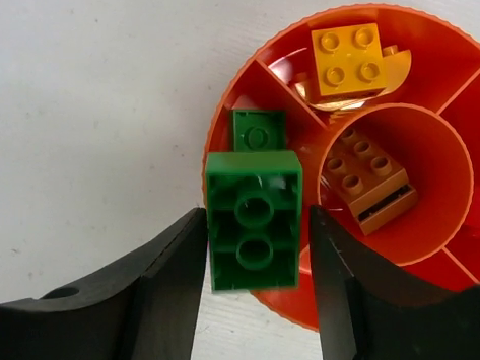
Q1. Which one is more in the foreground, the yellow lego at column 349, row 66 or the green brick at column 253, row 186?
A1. The green brick.

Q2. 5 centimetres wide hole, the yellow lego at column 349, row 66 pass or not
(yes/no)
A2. Yes.

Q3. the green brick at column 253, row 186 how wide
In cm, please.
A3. About 3.1 centimetres.

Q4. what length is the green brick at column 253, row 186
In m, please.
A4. About 0.048 metres.

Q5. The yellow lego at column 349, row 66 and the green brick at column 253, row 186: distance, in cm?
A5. About 8.1 centimetres.

